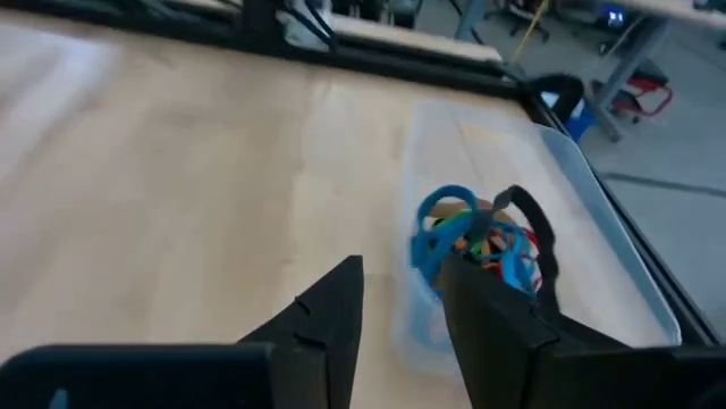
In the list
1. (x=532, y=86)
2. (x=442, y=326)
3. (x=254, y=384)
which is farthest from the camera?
(x=532, y=86)

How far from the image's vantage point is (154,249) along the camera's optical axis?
9.26 inches

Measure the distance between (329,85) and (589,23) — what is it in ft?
13.960

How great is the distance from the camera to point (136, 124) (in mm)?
312

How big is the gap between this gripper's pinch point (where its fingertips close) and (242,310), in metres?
0.145

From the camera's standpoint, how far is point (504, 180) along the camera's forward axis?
37.2 centimetres

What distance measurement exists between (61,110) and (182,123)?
3.70 inches

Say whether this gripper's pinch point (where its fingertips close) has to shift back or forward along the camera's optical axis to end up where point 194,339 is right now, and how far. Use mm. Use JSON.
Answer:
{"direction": "forward", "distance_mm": 93}

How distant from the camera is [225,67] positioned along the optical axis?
406 millimetres

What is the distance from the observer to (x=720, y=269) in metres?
1.662

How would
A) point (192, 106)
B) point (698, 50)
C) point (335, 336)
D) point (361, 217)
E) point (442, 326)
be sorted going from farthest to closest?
point (698, 50) → point (192, 106) → point (361, 217) → point (442, 326) → point (335, 336)

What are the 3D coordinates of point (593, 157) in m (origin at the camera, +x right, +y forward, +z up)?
(1.362, 2.155, 0.294)

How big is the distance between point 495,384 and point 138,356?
0.063 metres

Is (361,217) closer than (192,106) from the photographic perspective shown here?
Yes

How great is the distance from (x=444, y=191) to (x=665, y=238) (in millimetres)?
2029

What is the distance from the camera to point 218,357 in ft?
0.113

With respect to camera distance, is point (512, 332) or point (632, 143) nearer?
point (512, 332)

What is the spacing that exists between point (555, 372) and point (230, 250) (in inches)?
8.96

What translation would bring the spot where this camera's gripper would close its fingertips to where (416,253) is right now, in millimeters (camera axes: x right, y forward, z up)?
(28, 157, -16)

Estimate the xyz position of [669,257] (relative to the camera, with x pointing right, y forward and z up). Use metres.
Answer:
(1.390, 1.646, -0.229)

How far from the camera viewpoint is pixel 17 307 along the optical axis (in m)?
0.194

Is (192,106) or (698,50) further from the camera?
(698,50)

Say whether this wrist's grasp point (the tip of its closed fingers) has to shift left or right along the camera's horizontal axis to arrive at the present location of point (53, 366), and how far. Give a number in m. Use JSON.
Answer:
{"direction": "left", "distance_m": 0.040}

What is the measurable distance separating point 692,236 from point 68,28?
242.5 centimetres

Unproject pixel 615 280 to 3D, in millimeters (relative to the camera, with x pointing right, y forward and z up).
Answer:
(212, 305, -62)

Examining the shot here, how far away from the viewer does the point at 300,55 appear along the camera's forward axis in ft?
1.456

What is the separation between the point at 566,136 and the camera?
0.445 meters
